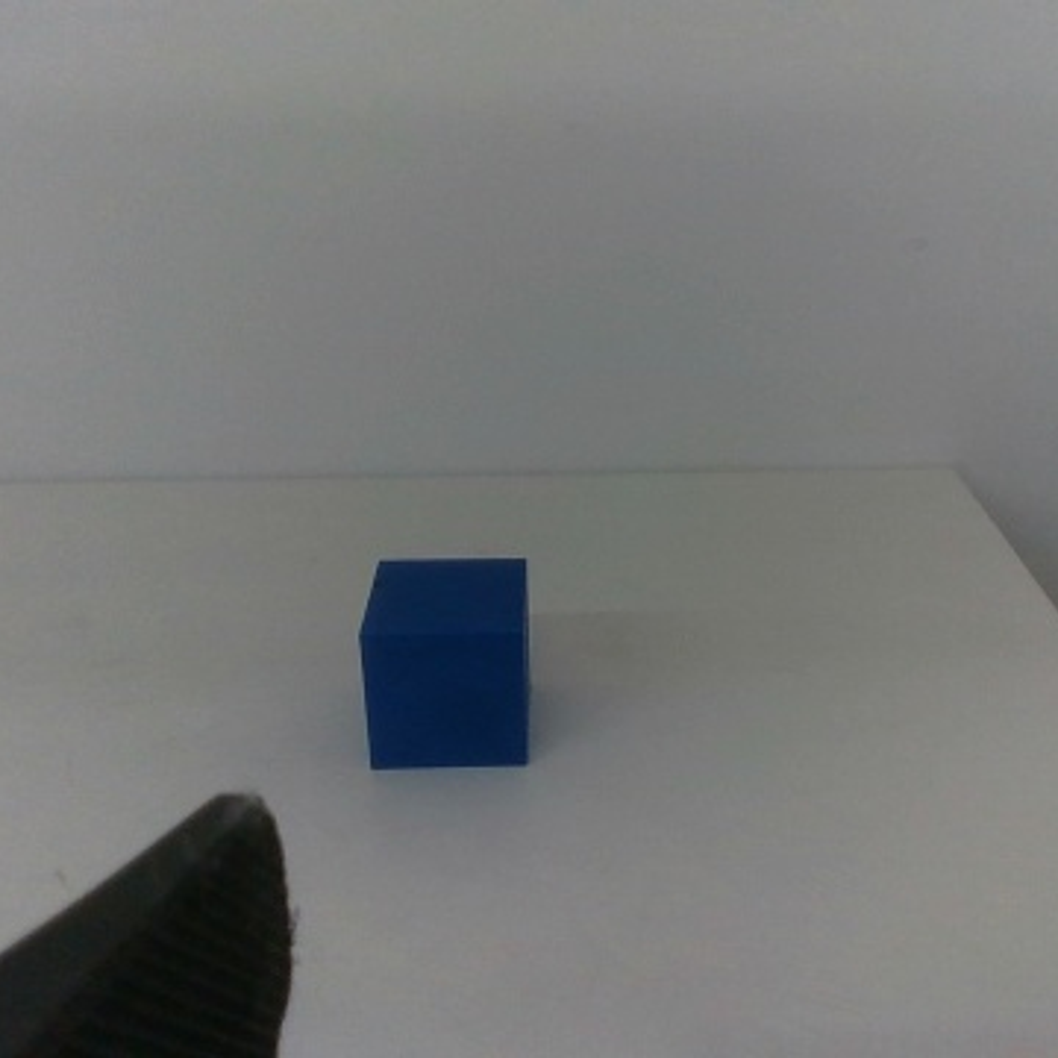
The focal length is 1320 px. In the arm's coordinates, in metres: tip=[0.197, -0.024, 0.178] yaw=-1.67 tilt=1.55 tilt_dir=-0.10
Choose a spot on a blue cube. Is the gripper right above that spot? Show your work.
Blue cube: pixel (442, 621)
Spot straight below the gripper: below the image
Gap right in the image ≈ -0.062 m
Gap up in the image ≈ 0.271 m
Image right, in the arm's axes = (cos(yaw), sin(yaw)) = (cos(-1.67), sin(-1.67)) = (-0.099, -0.995)
Image up, in the arm's axes = (-sin(yaw), cos(yaw)) = (0.995, -0.099)
Move = gap right · image right + gap up · image up = -0.062 · (-0.099, -0.995) + 0.271 · (0.995, -0.099) = (0.276, 0.035) m
Goal = tip + move = (0.197, -0.024) + (0.276, 0.035) = (0.473, 0.011) m
Length of the move = √(0.276² + 0.035²) = 0.278 m
Lined up (within 0.02 m)? 0.278 ≥ 0.02, so no
